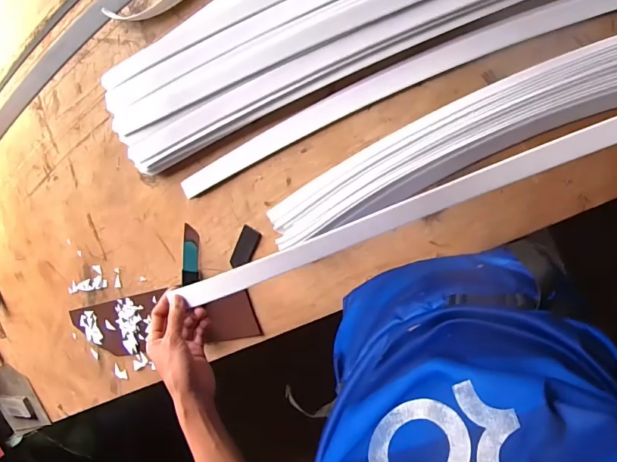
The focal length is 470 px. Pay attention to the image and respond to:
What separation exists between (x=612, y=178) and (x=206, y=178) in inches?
20.71

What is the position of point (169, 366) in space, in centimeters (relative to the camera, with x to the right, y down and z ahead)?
(-16.9, 14.7, 50.6)

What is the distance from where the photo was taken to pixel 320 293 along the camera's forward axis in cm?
62.6

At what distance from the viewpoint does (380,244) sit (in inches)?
22.97

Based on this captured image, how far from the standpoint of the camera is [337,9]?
492mm

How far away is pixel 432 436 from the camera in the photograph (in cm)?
28.1

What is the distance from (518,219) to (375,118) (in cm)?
21.2

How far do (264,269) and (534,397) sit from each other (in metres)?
0.33

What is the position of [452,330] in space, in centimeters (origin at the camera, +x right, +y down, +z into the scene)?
(11.1, 7.9, 34.9)

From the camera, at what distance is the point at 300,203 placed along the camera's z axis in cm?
58.7

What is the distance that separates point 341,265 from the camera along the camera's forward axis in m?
0.61

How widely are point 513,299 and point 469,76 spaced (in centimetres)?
27.0

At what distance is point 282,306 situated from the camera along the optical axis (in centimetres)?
64.6

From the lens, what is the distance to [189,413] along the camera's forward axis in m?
0.49

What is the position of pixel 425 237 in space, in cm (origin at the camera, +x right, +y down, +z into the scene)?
(14.4, 0.8, 56.3)

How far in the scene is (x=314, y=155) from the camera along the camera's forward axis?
0.58 m
